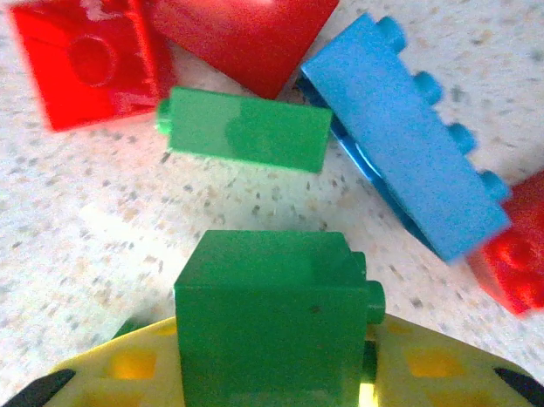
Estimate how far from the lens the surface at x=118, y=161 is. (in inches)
4.6 inches
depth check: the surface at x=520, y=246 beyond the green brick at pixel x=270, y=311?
Yes
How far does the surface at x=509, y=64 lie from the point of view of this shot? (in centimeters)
10.6 centimeters
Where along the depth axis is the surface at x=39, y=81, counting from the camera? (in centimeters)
8.9 centimeters
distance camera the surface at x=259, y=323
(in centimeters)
6.9 centimeters
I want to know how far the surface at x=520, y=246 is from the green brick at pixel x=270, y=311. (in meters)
0.080 meters
